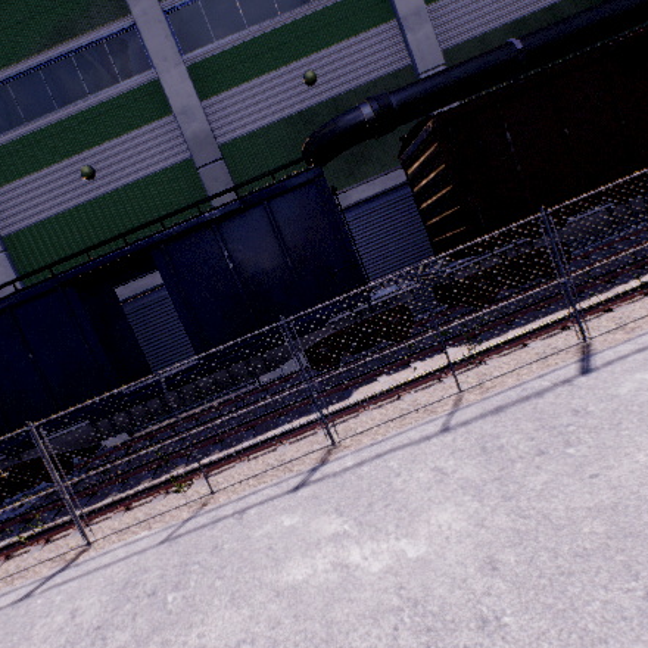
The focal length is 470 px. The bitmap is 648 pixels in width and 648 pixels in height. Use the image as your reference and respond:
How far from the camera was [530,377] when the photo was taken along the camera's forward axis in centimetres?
705

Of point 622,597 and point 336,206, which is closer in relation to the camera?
point 622,597

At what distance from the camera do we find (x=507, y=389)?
694 centimetres

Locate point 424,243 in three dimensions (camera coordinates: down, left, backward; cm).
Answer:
(-277, -352, -1734)

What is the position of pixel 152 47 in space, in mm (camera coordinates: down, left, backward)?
(-8873, 5616, -15755)

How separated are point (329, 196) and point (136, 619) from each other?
946cm

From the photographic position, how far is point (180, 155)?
16.1 meters

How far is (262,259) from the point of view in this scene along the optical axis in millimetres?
11474

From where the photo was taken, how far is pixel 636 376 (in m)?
6.01

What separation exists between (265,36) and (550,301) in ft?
41.5

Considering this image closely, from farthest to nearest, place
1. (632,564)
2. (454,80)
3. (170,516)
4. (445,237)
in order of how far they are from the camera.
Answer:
(454,80), (445,237), (170,516), (632,564)

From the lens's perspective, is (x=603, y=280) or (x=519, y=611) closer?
(x=519, y=611)

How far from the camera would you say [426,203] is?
46.0ft

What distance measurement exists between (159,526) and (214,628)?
2775 millimetres

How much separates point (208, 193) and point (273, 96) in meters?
3.89

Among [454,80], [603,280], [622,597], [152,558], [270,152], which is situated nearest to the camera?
[622,597]

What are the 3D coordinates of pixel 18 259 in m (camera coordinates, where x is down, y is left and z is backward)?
(-2.16, 10.49, -15.70)

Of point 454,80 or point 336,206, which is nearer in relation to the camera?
point 336,206

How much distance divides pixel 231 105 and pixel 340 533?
15.2 m

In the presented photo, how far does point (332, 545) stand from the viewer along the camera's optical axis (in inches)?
191

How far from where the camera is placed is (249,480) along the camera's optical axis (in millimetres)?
7082

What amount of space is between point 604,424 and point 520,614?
9.68ft

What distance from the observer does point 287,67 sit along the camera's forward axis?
53.9 feet
